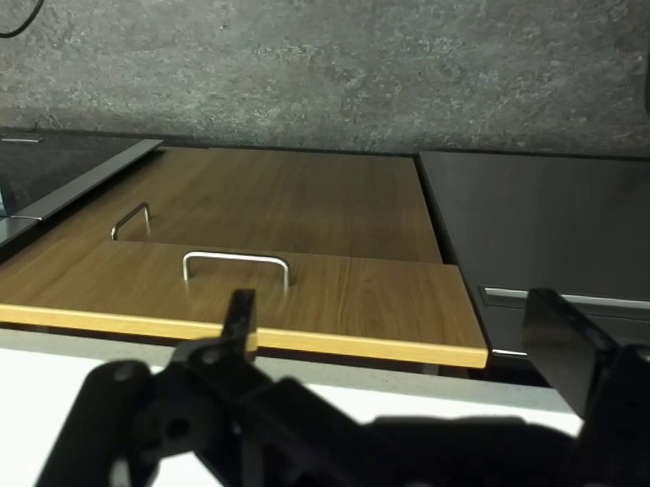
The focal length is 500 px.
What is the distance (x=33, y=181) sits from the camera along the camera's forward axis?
2.556 feet

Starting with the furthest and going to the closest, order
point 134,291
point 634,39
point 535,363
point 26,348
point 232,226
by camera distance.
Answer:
1. point 634,39
2. point 232,226
3. point 134,291
4. point 26,348
5. point 535,363

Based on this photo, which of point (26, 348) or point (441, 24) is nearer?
point (26, 348)

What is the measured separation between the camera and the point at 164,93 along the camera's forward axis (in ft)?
3.887

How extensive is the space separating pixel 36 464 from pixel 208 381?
47.7 centimetres

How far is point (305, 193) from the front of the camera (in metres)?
0.833

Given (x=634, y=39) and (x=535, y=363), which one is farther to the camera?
(x=634, y=39)

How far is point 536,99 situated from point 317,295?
881 mm

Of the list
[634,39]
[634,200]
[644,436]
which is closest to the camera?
[644,436]

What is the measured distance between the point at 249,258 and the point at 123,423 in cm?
42.6

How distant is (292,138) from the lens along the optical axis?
3.997ft

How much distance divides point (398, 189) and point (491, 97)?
43.2cm

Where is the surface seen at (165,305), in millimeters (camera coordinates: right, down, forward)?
(-150, 58, 457)

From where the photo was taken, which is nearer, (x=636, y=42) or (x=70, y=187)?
(x=70, y=187)

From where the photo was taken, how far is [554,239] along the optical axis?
63.8cm

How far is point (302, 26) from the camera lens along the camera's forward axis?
3.640 ft

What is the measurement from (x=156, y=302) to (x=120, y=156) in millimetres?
575

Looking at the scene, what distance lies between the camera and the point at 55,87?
1190 millimetres

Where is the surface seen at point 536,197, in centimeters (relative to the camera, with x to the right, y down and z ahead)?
(32.0, -7.0, 78.2)

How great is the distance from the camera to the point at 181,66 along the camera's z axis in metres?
1.158

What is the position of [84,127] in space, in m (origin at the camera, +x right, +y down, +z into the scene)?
(-0.613, -0.297, 1.228)

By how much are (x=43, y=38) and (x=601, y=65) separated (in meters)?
1.257

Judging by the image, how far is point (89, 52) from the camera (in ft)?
3.779
